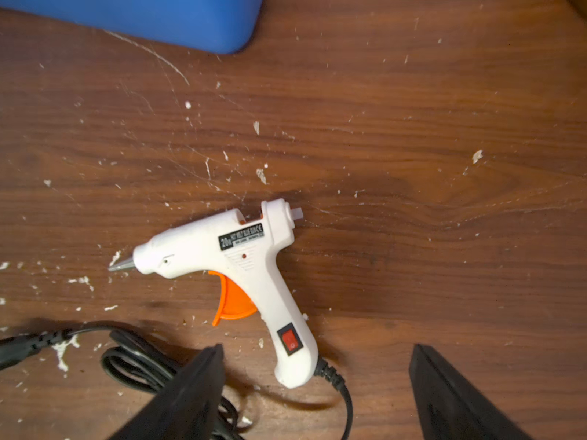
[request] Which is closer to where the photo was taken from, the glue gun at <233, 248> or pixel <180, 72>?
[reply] The glue gun at <233, 248> is closer.
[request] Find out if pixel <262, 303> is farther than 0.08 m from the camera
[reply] yes
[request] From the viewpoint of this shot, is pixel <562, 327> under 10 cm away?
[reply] no
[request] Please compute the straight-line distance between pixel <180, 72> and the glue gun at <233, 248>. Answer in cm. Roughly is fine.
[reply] My estimate is 15 cm.
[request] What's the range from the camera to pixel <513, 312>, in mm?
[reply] Estimated at 161 mm.
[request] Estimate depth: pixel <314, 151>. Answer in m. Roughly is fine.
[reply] Its depth is about 0.19 m.
